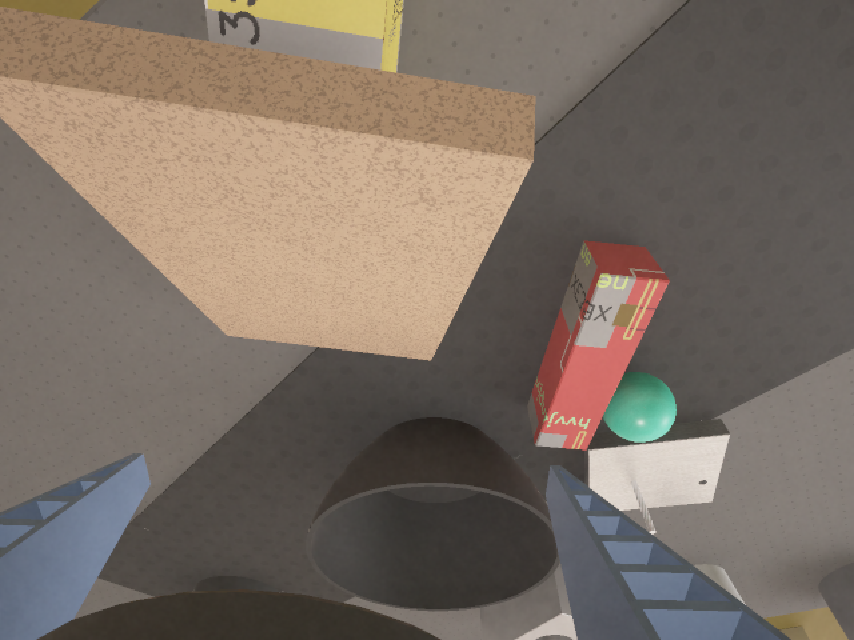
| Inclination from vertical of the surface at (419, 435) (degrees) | 28 |
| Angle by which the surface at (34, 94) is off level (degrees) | 34 |
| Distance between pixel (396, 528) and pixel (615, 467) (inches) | 6 |
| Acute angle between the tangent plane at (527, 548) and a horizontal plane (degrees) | 71 |
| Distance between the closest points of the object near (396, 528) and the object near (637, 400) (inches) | 2 |
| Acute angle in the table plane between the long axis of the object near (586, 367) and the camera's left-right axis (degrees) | 84 |
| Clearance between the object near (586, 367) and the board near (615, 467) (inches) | 1 |
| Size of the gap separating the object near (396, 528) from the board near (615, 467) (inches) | 2 |
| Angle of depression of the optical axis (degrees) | 53 |
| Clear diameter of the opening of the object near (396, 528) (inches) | 6 |
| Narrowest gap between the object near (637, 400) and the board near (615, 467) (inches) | 1 |
